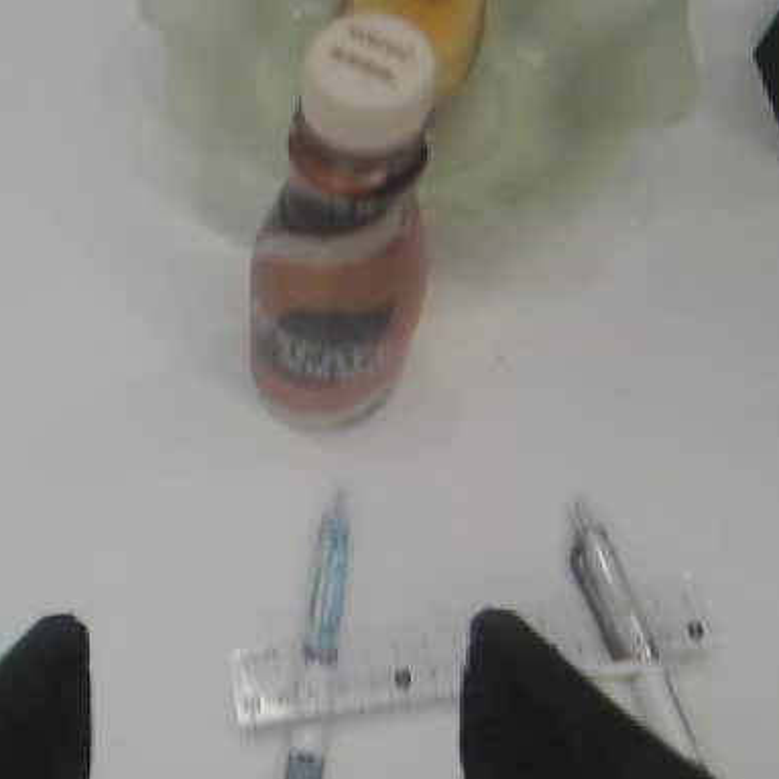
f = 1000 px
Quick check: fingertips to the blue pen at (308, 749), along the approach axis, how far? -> 160mm.
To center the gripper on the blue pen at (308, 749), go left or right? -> Right.
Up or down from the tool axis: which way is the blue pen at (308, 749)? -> Down.
